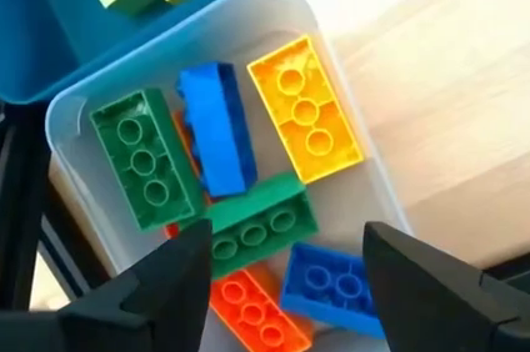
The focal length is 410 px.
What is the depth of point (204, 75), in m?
0.19
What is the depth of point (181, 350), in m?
0.08
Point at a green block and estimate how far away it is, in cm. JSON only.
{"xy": [133, 125], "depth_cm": 19.6}
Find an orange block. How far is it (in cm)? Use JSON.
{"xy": [289, 75], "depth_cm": 18.5}
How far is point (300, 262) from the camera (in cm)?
21.5
